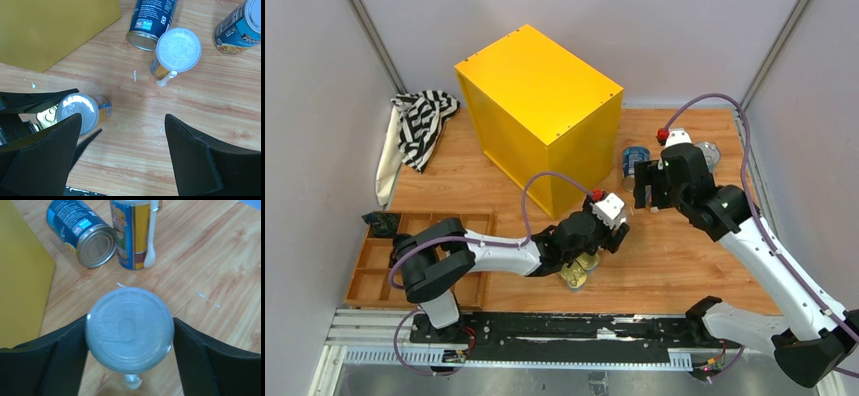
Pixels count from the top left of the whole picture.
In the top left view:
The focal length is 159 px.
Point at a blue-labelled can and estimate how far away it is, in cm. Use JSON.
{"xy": [153, 18], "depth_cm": 29.4}
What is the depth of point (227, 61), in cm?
36.8
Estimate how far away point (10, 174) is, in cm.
6.3
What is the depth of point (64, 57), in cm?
38.8
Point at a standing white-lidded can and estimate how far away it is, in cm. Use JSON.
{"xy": [178, 49], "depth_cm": 23.4}
